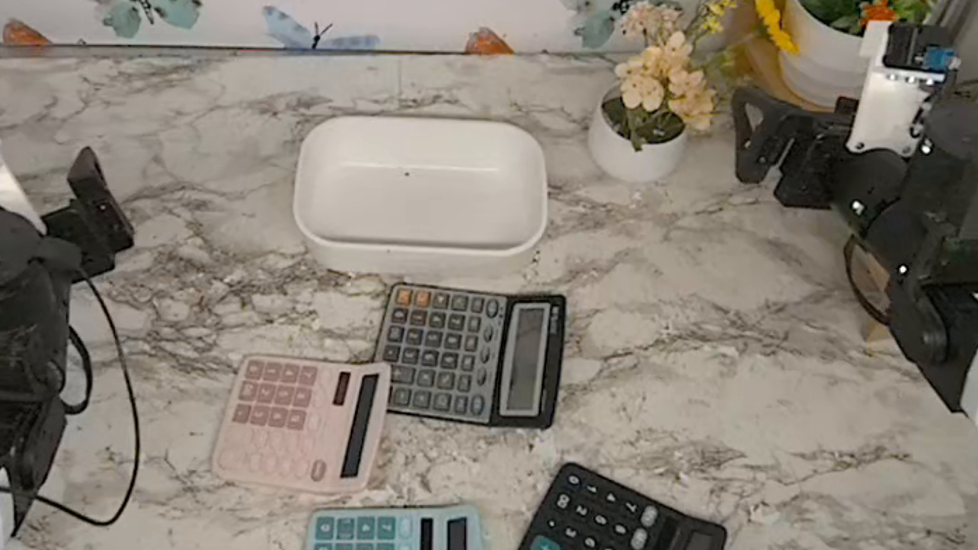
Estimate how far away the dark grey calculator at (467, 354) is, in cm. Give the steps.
Physical span ≈ 17.0 cm
Edges: (374, 348), (560, 360)
Span in the image = √((560 - 374)² + (360 - 348)²) = 186 px
Focal length ≈ 1060 px
Distance from the camera = focal length × physical span / span in the image = 1060 × 17.0 / 186 = 96.9 cm
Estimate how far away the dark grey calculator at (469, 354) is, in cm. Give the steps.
Physical span ≈ 12.6 cm
Edges: (465, 419), (473, 288)
Span in the image = √((473 - 465)² + (419 - 288)²) = 131 px
Distance from the camera = focal length × physical span / span in the image = 1060 × 12.6 / 131 = 102.0 cm
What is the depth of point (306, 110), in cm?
118.6
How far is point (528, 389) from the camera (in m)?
0.930
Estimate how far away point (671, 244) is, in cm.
106.7
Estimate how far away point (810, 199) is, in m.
0.754
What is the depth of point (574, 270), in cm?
104.7
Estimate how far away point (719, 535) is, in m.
0.844
